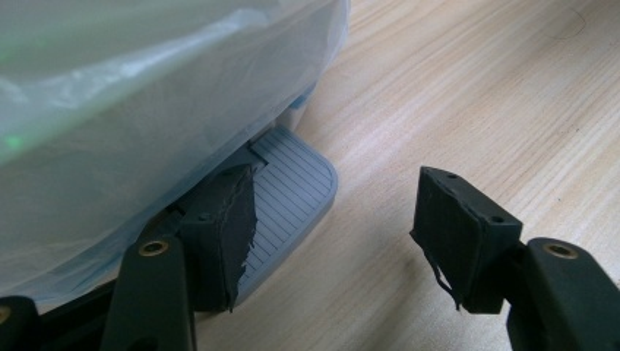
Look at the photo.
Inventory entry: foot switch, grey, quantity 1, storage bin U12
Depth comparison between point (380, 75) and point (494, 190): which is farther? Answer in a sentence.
Checking point (380, 75) against point (494, 190), the farther from the camera turns out to be point (380, 75).

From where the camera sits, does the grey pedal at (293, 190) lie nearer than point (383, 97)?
yes

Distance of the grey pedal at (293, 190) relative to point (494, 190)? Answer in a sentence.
Going straight from point (494, 190) to the grey pedal at (293, 190) covers 3.2 inches.

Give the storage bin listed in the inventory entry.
Bin U12

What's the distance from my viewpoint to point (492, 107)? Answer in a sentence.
From the look of it, point (492, 107) is 5.9 inches from the camera.

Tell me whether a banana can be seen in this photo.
No, there is no banana in view.

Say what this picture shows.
A black two-fingered gripper is open over a pale wood-grain surface, beside a translucent whitish plastic bag and a grey ridged object.

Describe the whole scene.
A translucent whitish plastic bag fills the upper left, with a grey, rounded piece with ridges showing from beneath it. The surface below has a light wood grain and is mostly bare on the right. Two black gripper fingers with ragged dark coverings reach in from the bottom.

